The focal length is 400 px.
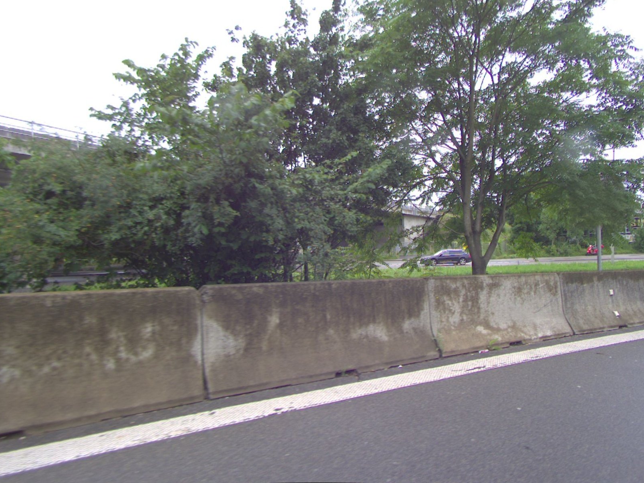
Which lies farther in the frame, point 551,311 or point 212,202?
point 551,311

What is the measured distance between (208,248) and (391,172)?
3802 millimetres

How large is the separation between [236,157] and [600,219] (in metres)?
8.31

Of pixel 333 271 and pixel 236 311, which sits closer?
pixel 236 311

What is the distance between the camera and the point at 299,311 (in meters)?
4.34

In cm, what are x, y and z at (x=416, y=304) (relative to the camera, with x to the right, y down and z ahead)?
(124, 80, 522)

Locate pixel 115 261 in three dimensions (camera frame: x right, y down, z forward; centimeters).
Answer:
(-334, 31, 638)

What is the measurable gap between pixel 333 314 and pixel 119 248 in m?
3.60

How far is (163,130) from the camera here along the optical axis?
4744 mm

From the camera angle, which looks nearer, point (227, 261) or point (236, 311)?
point (236, 311)

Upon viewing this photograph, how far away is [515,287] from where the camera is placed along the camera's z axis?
20.5ft

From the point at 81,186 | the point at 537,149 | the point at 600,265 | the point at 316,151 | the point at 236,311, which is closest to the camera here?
the point at 236,311

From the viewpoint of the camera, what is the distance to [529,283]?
6442mm

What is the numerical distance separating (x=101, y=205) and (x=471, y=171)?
31.3ft

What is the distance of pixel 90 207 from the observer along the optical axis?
6.27 meters

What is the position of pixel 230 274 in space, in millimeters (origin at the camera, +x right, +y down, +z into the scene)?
(-1606, 556, 6876)

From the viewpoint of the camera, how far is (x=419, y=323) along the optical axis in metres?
5.17

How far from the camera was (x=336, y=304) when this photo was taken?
4.57 m

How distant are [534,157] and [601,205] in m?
1.78

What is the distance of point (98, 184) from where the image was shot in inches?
211

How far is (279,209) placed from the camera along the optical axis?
6.11m

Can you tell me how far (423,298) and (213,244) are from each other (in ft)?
11.8

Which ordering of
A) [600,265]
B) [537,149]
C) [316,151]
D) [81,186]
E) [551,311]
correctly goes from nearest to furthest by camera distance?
[81,186] < [551,311] < [316,151] < [537,149] < [600,265]
